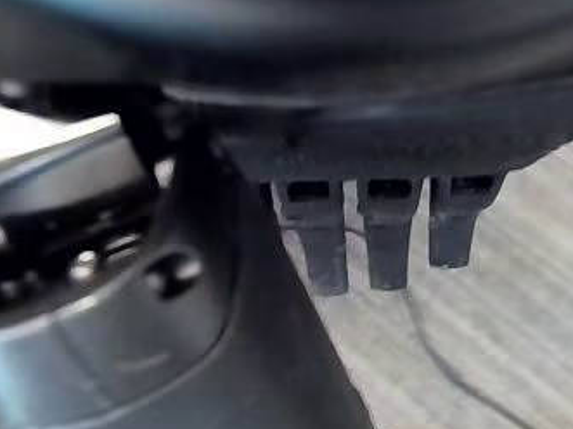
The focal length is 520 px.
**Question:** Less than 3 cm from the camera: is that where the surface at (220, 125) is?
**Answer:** no

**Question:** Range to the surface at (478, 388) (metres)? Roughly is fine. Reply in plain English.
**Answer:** The estimated depth of the surface at (478, 388) from the camera is 0.47 m.

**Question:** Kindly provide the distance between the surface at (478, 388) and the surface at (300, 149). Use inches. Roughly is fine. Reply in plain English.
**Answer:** The real-world distance between the surface at (478, 388) and the surface at (300, 149) is approximately 19 in.

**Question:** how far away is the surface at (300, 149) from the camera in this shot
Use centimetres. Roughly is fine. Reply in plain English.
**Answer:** The estimated depth of the surface at (300, 149) from the camera is 7 cm.

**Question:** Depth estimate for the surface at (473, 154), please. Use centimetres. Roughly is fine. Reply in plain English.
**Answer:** The surface at (473, 154) has a depth from the camera of 7 cm.

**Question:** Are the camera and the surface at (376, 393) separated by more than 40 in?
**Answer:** no

